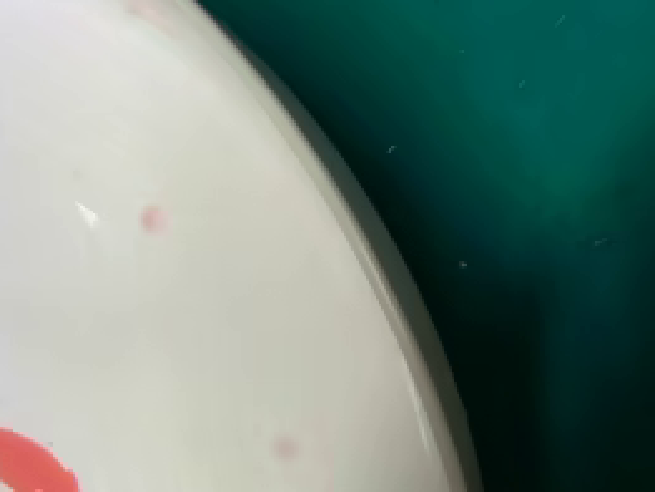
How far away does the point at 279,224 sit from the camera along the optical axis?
0.109 metres

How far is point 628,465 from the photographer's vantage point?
0.331 ft

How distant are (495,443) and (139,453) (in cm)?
5.2

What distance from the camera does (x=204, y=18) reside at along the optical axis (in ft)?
0.359

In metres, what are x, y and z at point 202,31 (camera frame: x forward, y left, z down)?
(0.110, 0.015, -0.027)

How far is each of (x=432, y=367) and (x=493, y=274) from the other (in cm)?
1.6

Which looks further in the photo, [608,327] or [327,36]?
[327,36]

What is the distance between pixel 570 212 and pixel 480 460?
0.123 ft

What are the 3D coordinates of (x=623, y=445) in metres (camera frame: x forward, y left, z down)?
(0.101, -0.039, 0.026)

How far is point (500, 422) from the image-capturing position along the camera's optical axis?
0.110m

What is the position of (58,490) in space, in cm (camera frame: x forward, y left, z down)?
(13.4, 4.1, 3.8)

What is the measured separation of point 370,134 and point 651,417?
56 mm

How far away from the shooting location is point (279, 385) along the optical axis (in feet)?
0.364

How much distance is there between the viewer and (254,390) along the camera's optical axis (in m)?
0.113

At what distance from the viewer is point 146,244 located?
0.392ft

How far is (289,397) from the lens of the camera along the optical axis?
0.110 m

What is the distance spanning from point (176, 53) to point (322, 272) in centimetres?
3.4

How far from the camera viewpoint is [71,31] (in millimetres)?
120

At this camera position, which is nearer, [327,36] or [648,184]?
[648,184]

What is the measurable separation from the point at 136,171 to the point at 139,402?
0.033 m

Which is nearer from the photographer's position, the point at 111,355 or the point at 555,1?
the point at 555,1
